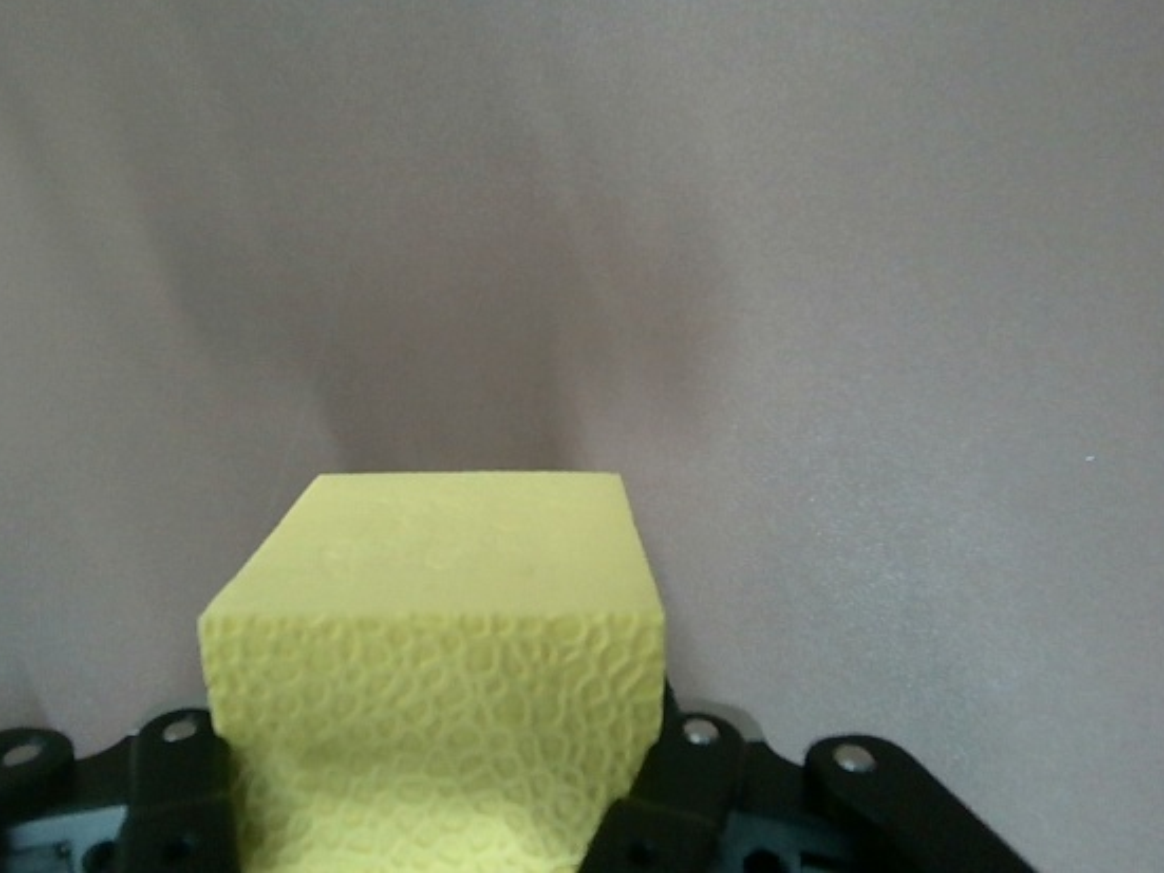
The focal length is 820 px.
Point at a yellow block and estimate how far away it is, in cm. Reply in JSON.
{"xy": [434, 666], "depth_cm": 10.5}
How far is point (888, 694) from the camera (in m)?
0.214
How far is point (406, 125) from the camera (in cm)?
20.8
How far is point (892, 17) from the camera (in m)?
0.181
